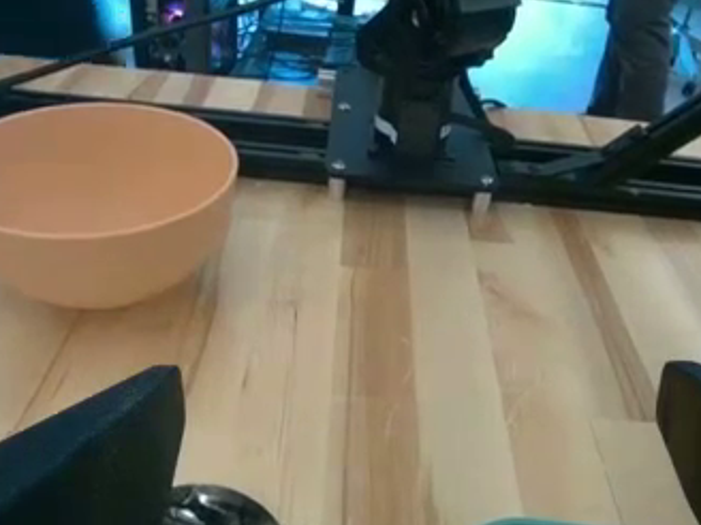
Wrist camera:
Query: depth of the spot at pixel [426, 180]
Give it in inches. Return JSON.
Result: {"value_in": 19.4}
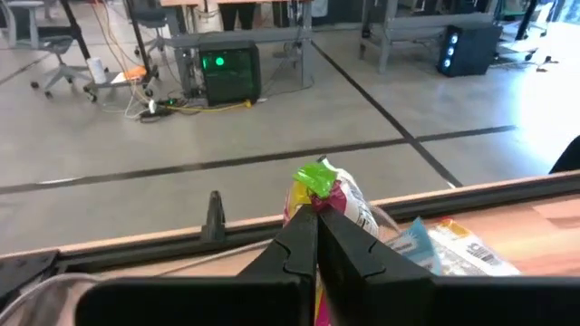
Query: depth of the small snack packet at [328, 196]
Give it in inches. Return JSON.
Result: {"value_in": 4.2}
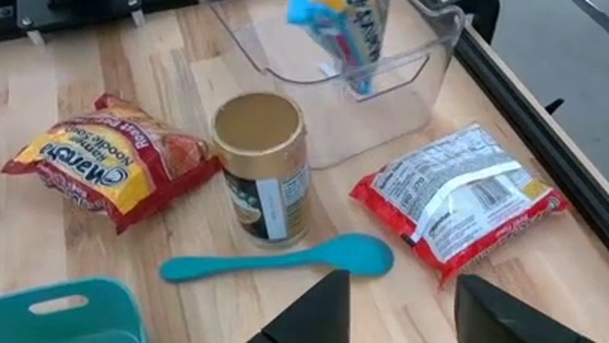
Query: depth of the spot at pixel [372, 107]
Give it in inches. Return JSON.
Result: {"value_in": 15.8}
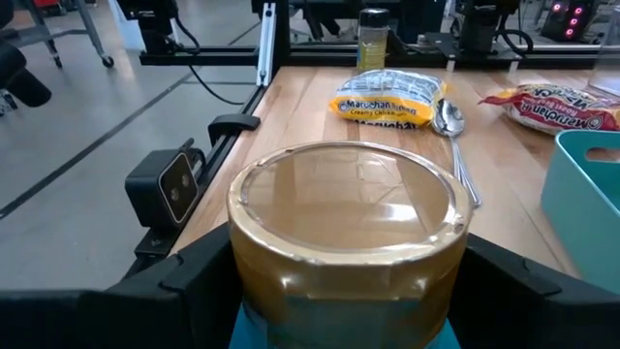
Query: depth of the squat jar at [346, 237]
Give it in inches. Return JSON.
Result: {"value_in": 3.1}
